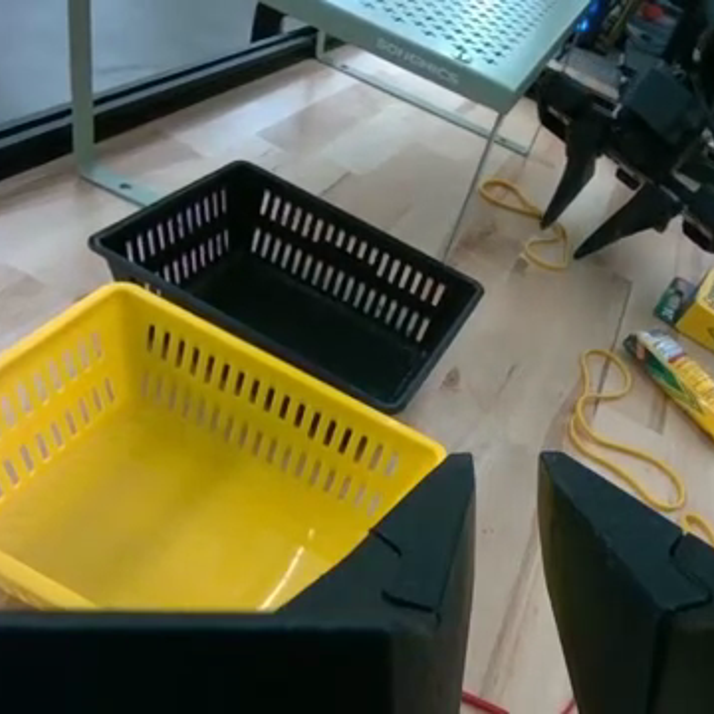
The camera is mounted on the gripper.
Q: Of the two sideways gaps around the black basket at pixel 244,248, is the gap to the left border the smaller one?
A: yes
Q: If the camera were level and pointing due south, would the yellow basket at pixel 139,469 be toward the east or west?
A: east
